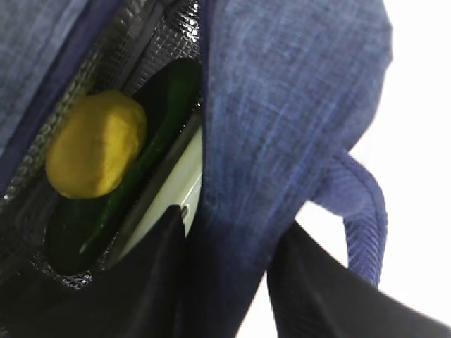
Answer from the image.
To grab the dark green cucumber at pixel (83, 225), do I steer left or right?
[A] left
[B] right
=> A
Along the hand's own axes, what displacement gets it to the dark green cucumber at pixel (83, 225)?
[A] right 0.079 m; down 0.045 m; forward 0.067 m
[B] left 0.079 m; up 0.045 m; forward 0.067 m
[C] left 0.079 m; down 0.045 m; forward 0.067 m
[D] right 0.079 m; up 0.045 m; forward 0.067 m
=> C
